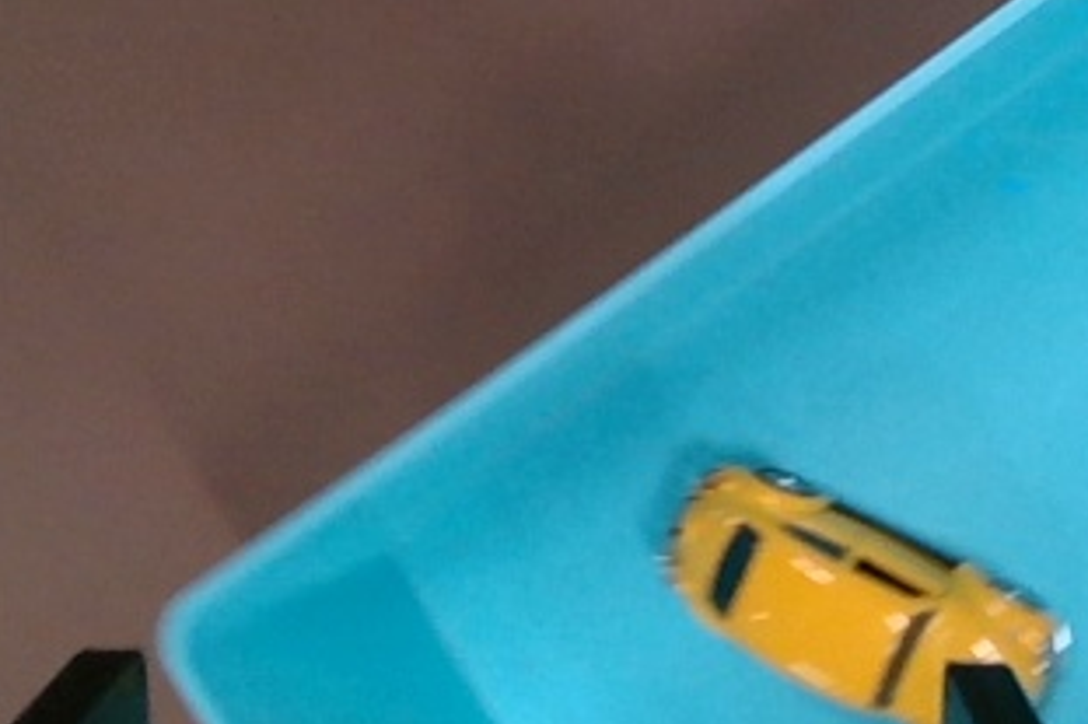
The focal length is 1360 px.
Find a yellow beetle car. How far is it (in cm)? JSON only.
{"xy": [834, 596], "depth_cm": 32.9}
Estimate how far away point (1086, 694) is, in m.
0.334
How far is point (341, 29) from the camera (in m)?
0.391
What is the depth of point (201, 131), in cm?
40.4
